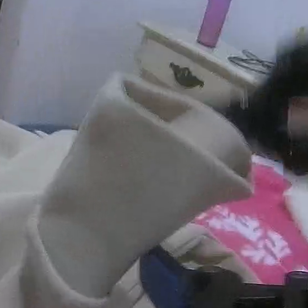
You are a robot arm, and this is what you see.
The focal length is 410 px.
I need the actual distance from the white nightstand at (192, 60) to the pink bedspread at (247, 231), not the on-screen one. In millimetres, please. about 719 mm
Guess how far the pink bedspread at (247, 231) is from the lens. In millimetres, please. about 416 mm
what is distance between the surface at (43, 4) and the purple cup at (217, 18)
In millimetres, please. about 509 mm
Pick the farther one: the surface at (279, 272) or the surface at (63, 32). the surface at (63, 32)
